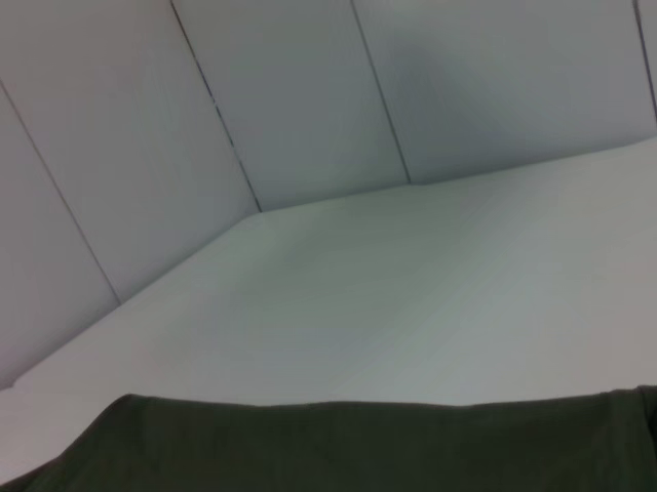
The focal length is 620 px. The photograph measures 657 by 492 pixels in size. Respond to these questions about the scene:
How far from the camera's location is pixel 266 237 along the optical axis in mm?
1118

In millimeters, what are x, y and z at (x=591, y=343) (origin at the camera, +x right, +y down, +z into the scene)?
(197, 74, 481)

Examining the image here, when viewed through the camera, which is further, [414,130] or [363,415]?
[414,130]

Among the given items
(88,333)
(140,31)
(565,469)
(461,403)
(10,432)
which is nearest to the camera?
(565,469)

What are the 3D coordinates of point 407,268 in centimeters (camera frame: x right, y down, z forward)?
(8.8, 2.4, 75.4)

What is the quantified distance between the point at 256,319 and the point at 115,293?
1.318ft

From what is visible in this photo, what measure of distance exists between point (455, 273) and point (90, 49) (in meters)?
0.737

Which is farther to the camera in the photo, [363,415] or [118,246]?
[118,246]

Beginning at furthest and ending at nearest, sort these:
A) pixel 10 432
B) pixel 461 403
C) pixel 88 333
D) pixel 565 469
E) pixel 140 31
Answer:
pixel 140 31, pixel 88 333, pixel 10 432, pixel 461 403, pixel 565 469

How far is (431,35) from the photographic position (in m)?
0.940

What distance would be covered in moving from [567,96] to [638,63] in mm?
98

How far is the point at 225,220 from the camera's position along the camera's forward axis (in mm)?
1264

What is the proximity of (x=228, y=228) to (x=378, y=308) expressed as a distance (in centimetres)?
65.7

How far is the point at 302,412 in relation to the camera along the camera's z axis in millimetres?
537

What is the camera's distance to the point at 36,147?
38.09 inches

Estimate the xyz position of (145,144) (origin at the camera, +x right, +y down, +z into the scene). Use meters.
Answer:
(-0.339, -0.186, 1.118)

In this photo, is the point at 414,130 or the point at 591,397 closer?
the point at 591,397

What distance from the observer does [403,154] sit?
3.489 feet

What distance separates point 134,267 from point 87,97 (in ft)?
0.966

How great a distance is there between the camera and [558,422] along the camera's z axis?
40.7cm

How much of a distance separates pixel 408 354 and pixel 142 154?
735 millimetres

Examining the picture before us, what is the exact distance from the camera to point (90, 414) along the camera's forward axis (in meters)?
0.696

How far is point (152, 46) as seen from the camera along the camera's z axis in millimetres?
1132
